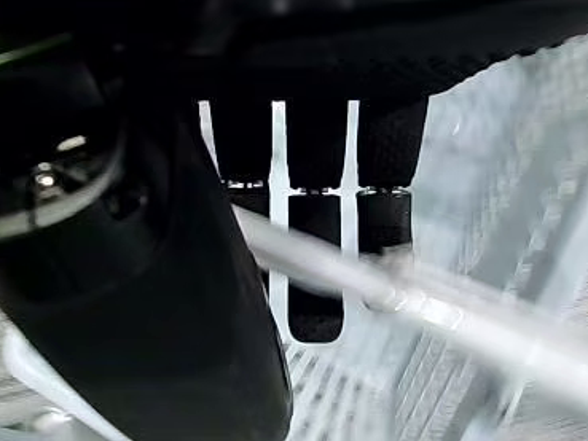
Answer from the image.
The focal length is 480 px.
Prompt: I'd like the distance from the camera to the spot at pixel column 376, row 277.
(A) 1in
(B) 3in
(C) 2in
(D) 5in
Response: (D) 5in

Prompt: Give the depth of the spot at pixel column 190, row 414 relative to the camera.
(A) 12in
(B) 3in
(C) 5in
(D) 8in
Response: (B) 3in

Prompt: How far does the spot at pixel column 462, row 335 lie from the point of view of this shot? Roughly is fine.
Response: 5in.

Prompt: Which has the lower depth value, the spot at pixel column 395, row 174 or the spot at pixel column 101, row 400?
(A) the spot at pixel column 101, row 400
(B) the spot at pixel column 395, row 174
Response: (A) the spot at pixel column 101, row 400

Prompt: Need the closer of the spot at pixel column 333, row 303 and the spot at pixel column 91, row 365 to the camera.
(A) the spot at pixel column 333, row 303
(B) the spot at pixel column 91, row 365
Response: (B) the spot at pixel column 91, row 365

Prompt: Find the real distance, not the image one, between the spot at pixel column 395, row 174 and the spot at pixel column 91, row 365. Roughly is fine.
Response: 3in.

